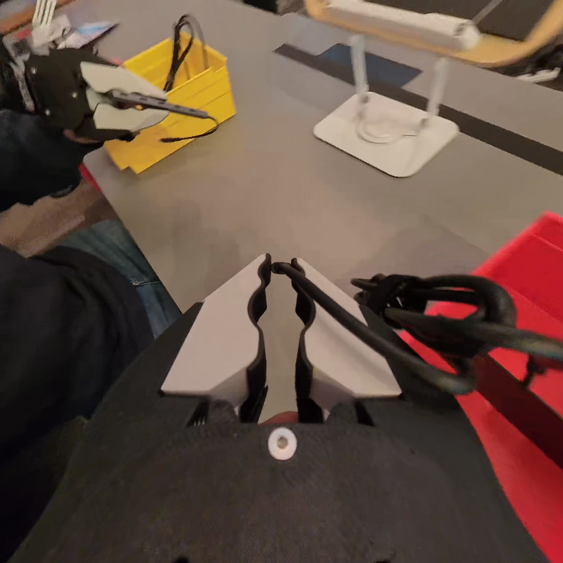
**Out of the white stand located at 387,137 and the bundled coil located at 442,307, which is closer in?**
the bundled coil

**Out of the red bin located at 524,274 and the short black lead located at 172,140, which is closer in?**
the red bin

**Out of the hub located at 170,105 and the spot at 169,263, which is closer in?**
the hub located at 170,105

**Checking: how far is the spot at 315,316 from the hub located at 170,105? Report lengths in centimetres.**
about 37.4 centimetres

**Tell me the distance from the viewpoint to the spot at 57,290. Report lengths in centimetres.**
about 33.4 centimetres

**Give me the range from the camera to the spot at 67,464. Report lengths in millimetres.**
about 248 millimetres

